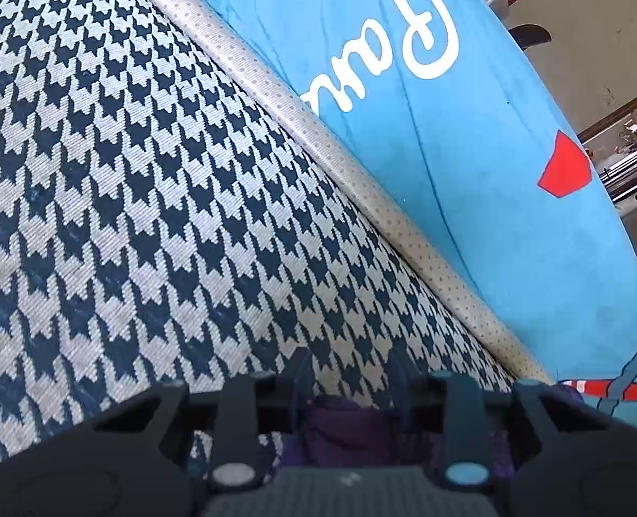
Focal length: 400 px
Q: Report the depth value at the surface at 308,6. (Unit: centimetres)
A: 25.4
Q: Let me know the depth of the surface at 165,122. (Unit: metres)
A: 0.200
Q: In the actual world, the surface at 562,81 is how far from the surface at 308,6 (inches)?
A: 147.3
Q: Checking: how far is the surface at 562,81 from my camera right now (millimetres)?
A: 2875
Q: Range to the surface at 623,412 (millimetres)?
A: 390
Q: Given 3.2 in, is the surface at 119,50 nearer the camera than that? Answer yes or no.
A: no
